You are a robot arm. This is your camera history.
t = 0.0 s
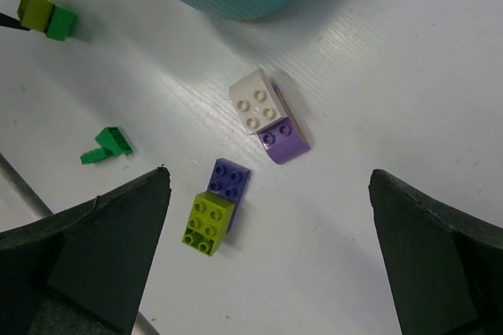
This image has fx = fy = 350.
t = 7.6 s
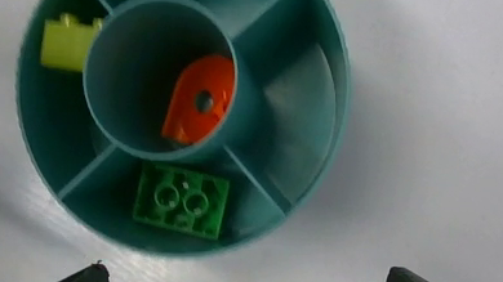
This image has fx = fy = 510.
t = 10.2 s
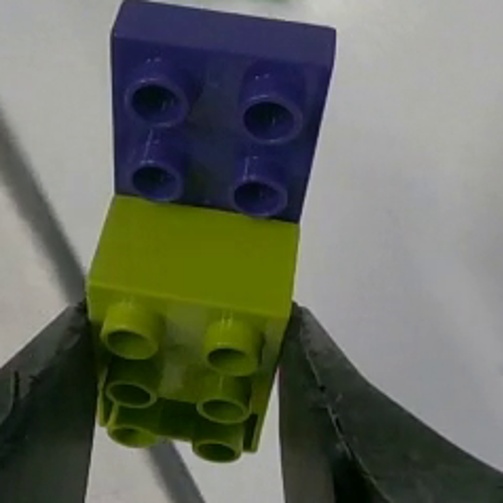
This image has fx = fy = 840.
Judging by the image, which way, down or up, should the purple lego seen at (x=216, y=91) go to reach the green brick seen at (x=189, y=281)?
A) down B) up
A)

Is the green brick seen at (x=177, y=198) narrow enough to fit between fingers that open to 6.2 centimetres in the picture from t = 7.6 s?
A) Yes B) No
A)

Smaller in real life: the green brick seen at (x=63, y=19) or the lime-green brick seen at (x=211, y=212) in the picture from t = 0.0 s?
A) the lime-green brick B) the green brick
B)

